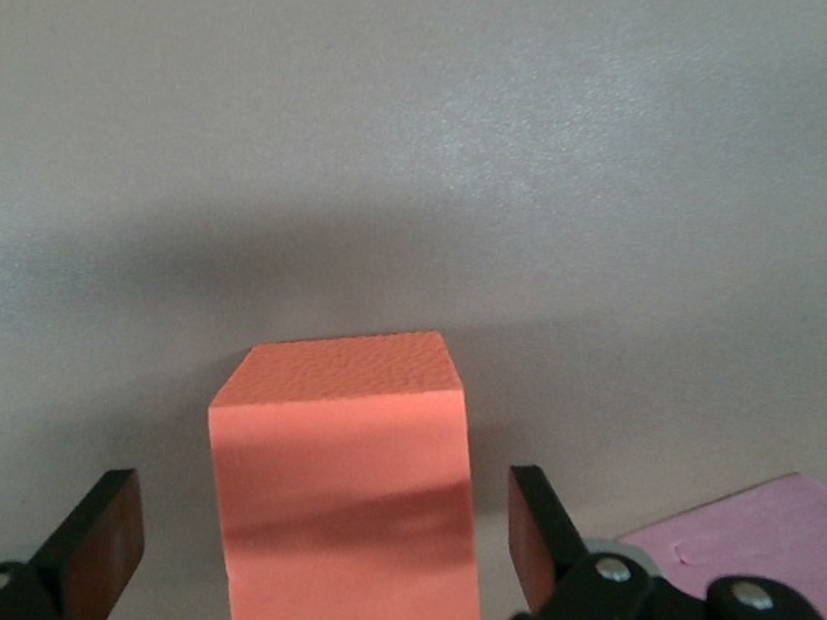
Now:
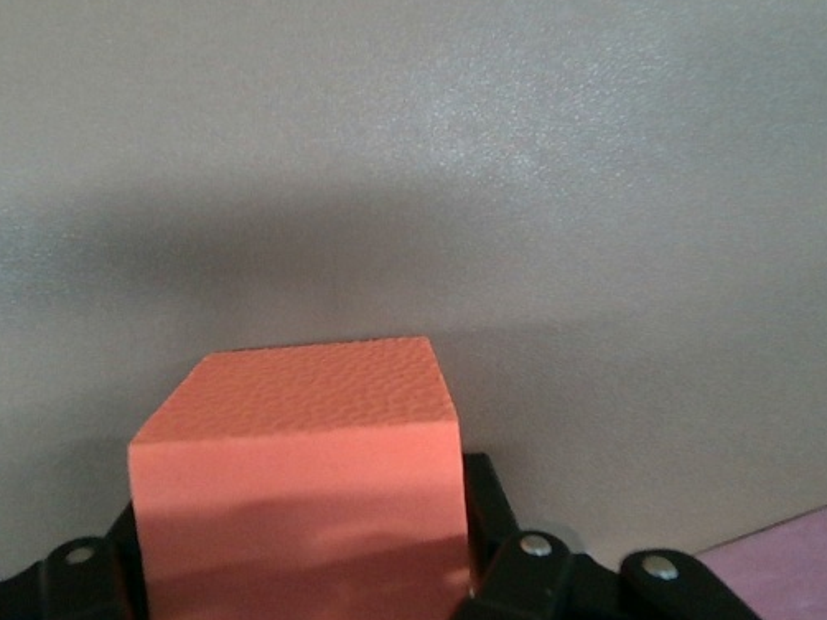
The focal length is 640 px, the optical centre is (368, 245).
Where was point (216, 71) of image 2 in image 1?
[264, 111]
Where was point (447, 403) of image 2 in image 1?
[455, 377]
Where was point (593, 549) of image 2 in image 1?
[580, 514]
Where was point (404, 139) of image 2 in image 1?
[420, 167]
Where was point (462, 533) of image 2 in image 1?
[468, 479]
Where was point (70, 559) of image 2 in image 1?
on the gripper
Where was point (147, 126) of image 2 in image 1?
[207, 155]
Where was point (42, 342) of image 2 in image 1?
[116, 335]
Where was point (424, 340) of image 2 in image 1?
[436, 334]
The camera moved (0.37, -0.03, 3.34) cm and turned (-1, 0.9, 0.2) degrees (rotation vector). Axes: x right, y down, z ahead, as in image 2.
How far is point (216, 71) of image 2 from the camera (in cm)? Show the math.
Match in image 1: (264, 111)
Lens distortion: small
With the camera's turn undone = (264, 111) rotated by (1, -0.9, -0.2) degrees = (253, 99)
Shift in x = 253 - 216 = 37 px
Pixels from centre = 253 - 368 = -115 px
Depth = (focal length * move right - pixels from centre * move ahead) / shift = (640 * 0.37 - (-115) * 3.34) / 37 = (236.8 - (-384.1)) / 37 = 620.9 / 37 = 16.8 cm
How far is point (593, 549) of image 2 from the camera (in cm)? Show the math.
Match in image 1: (580, 514)
Lens distortion: small
With the camera's turn undone = (580, 514) rotated by (1, -0.9, -0.2) degrees = (568, 499)
Shift in y = 499 - 549 = -50 px
Pixels from centre = 499 - 245 = 254 px
Depth = (focal length * move down - pixels from centre * move ahead) / shift = (640 * (-0.03) - 254 * 3.34) / (-50) = (-19.2 - 848.36) / (-50) = -867.56 / (-50) = 17.4 cm
